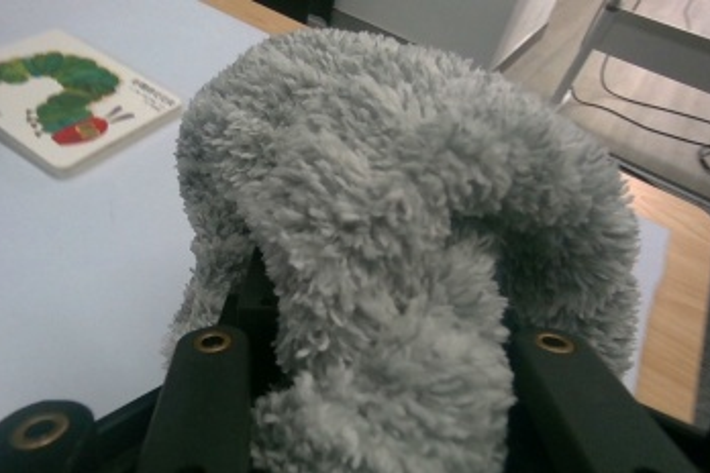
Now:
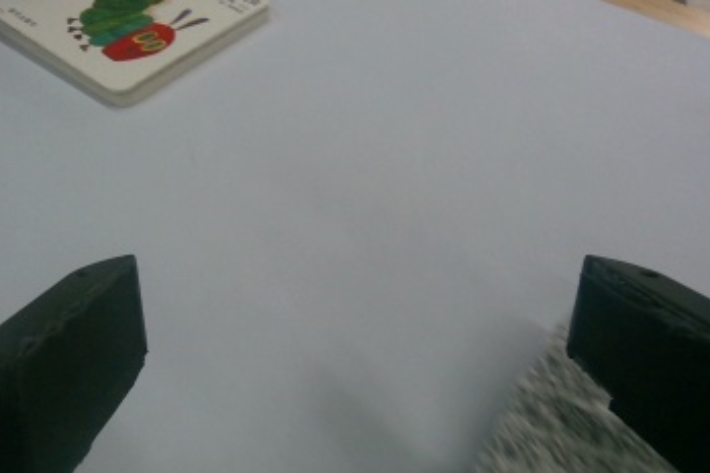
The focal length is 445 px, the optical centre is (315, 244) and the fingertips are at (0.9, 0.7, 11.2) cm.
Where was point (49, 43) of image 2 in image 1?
[12, 130]
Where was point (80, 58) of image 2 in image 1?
[35, 142]
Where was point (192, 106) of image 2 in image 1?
[115, 179]
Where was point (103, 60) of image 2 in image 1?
[51, 144]
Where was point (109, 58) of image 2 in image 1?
[56, 142]
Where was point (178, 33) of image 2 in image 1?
[110, 125]
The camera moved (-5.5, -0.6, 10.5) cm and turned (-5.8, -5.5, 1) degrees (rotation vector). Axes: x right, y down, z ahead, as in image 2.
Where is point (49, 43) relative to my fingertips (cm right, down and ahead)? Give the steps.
Same point in image 1: (12, 130)
Lens distortion: small
With the camera's turn undone = (12, 130) rotated by (5.8, 5.5, -1) degrees = (61, 94)
Disparity in y = 94 − 43 = 51 px
Pixels from centre = 94 − 244 = -150 px
Depth = (focal length × move down − pixels from centre × move ahead) ÷ disparity = (445 × (-0.6) − (-150) × 10.5) ÷ 51 = (-267 − (-1575)) ÷ 51 = 1308 ÷ 51 = 25.6 cm
Right of the camera ≈ -15.4 cm
Down from the camera ≈ -11.7 cm
Offset = (right, down, depth) − fingertips = (-15.4, -11.7, 25.6) − (0.9, 0.7, 11.2) = (-16.3, -12.4, 14.4) cm
Between the fingers? no
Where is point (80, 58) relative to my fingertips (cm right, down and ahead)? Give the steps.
Same point in image 1: (35, 142)
Lens distortion: small
With the camera's turn undone = (35, 142) rotated by (5.8, 5.5, -1) degrees = (83, 105)
Disparity in y = 105 − 58 = 47 px
Pixels from centre = 105 − 244 = -139 px
Depth = (focal length × move down − pixels from centre × move ahead) ÷ disparity = (445 × (-0.6) − (-139) × 10.5) ÷ 47 = (-267 − (-1459.5)) ÷ 47 = 1192.5 ÷ 47 = 25.4 cm
Right of the camera ≈ -13.6 cm
Down from the camera ≈ -10.7 cm
Offset = (right, down, depth) − fingertips = (-13.6, -10.7, 25.4) − (0.9, 0.7, 11.2) = (-14.5, -11.4, 14.2) cm
Between the fingers? no
